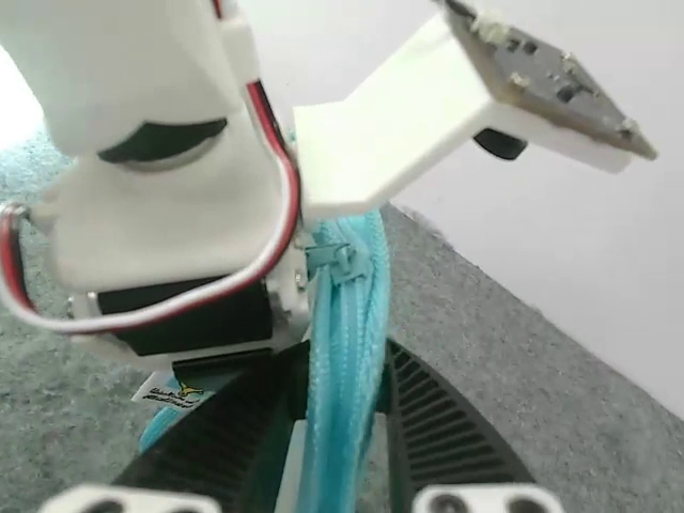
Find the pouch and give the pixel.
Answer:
(344, 310)

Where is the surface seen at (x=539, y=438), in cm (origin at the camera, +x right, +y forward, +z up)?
(15.0, 36.3, -14.0)

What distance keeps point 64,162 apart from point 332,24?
29.9 cm

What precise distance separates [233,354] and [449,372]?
0.927 ft

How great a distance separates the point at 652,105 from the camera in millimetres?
369

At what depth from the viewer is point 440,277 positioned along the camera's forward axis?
17.84 inches

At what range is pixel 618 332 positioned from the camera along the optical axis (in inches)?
17.34

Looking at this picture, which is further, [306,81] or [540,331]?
[306,81]

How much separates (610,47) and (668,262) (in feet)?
0.583

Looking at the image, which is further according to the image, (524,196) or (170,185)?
(524,196)

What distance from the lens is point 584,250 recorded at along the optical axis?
43.5cm

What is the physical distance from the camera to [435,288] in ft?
1.445

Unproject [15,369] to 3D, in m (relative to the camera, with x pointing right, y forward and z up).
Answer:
(-0.186, 0.282, -0.069)

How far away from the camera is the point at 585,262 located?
1.435ft

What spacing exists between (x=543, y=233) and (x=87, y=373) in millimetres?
388

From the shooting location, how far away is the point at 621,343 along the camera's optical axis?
0.443m

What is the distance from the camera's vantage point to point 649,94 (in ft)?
1.204

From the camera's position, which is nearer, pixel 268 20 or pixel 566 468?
pixel 566 468
